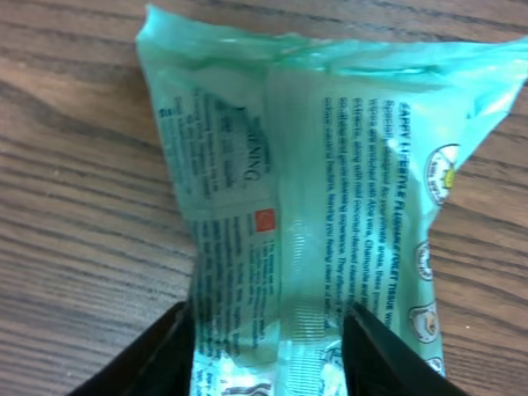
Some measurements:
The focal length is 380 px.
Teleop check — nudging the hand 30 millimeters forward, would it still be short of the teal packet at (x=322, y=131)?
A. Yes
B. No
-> B
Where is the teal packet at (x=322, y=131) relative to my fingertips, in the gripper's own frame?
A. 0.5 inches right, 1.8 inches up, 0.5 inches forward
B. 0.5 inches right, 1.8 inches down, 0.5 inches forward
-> A
